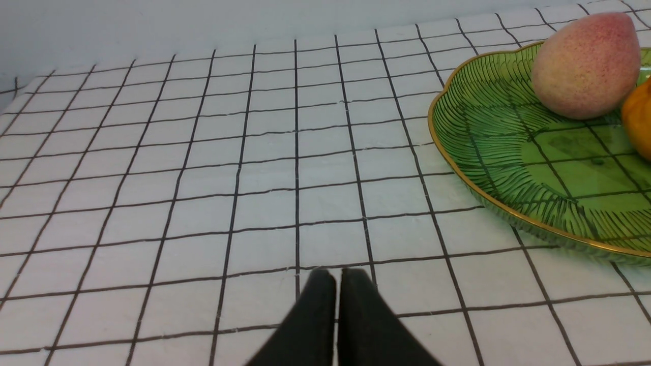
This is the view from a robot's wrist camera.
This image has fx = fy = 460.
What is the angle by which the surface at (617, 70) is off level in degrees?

approximately 62°

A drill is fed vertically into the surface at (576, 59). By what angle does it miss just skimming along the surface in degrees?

approximately 37°

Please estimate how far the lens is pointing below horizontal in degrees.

approximately 41°

